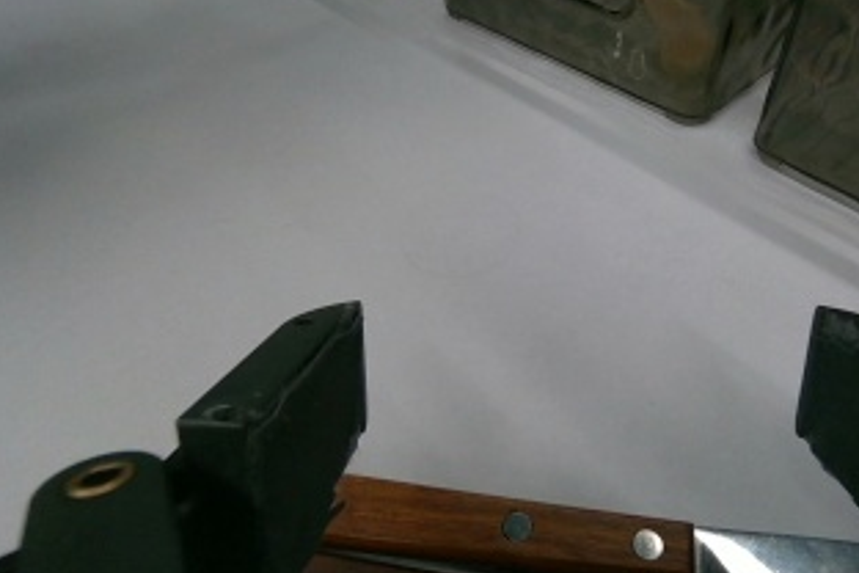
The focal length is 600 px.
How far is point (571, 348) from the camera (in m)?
0.163
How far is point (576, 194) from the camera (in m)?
0.203
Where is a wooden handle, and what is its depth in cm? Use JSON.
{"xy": [403, 519], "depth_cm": 12.5}
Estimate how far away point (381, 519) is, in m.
0.125
